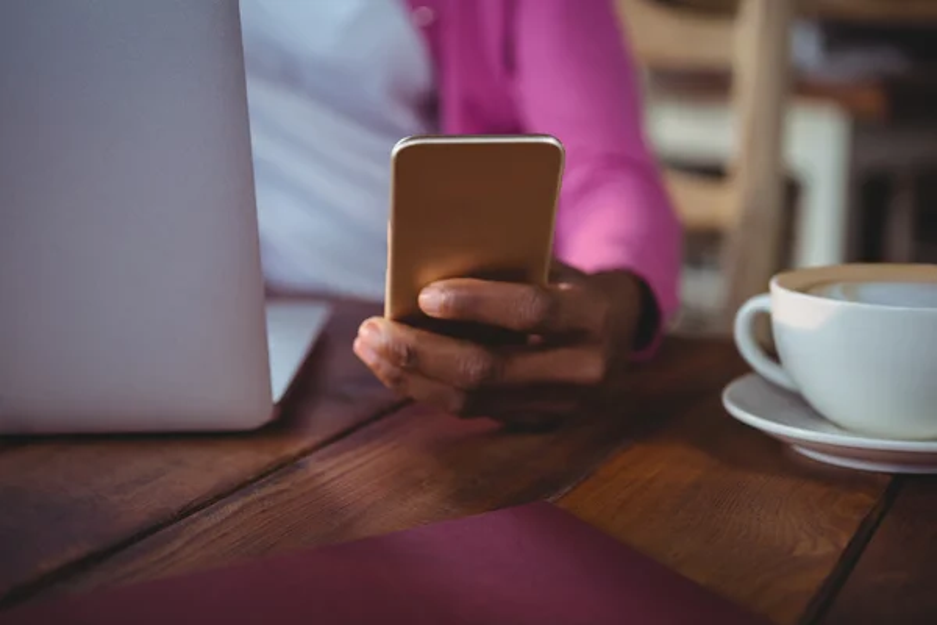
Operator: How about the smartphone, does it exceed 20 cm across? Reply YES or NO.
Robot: NO.
